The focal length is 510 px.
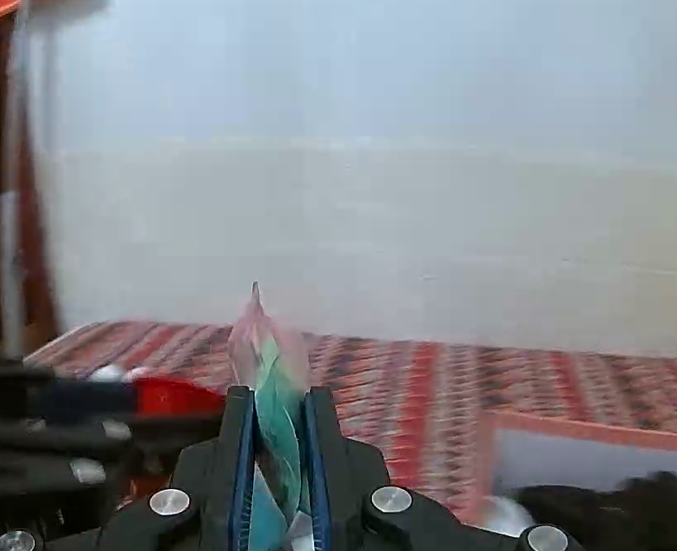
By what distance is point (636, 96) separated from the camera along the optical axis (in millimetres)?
685

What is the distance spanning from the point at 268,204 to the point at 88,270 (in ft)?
1.429

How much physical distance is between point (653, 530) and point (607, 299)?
517mm

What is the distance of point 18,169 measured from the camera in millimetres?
878

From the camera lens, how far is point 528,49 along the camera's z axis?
2.308ft

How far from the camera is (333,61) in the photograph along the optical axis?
0.769 m

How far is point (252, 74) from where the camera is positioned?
2.624 ft

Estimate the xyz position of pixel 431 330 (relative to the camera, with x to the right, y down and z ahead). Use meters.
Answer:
(0.162, 0.094, 0.869)

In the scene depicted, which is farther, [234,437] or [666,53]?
[666,53]

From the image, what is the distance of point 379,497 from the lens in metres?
0.079

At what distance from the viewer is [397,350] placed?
798mm

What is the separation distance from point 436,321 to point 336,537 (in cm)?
80.9

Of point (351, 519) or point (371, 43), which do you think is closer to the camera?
point (351, 519)

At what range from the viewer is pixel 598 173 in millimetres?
736

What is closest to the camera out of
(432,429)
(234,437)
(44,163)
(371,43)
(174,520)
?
(174,520)

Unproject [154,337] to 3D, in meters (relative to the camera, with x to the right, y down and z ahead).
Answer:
(-0.313, 0.107, 0.832)

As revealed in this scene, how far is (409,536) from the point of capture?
0.228 ft

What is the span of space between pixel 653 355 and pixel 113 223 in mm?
1060

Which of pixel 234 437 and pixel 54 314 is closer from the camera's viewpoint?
pixel 234 437

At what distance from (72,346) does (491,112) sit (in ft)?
2.619

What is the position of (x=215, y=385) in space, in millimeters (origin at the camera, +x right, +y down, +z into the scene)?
(-170, 155, 687)

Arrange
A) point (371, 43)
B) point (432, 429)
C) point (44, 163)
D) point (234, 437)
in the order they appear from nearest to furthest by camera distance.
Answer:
1. point (234, 437)
2. point (432, 429)
3. point (371, 43)
4. point (44, 163)

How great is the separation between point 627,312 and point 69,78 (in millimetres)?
1138
